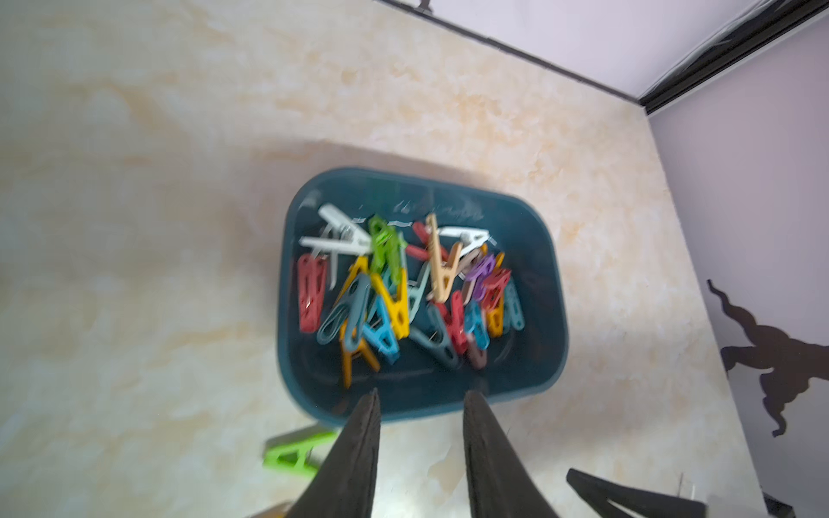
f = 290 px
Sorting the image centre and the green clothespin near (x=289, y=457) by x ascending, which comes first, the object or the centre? the object
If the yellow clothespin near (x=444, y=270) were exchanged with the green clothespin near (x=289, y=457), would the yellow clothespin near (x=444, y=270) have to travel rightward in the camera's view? no
